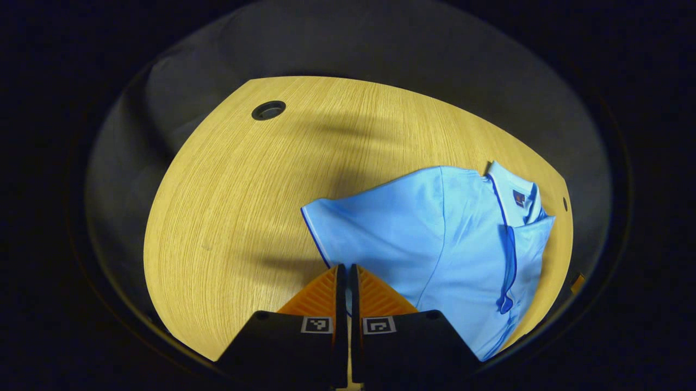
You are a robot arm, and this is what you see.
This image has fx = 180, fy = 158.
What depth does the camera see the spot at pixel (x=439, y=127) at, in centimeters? 23.7 centimeters
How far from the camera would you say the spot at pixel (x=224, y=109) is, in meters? 0.229 meters
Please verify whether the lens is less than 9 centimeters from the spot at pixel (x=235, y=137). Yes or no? No
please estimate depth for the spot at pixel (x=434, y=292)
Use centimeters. 13.9 centimeters
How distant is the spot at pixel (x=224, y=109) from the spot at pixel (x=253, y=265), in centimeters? 31.9 centimeters
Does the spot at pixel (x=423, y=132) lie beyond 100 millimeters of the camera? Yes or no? Yes
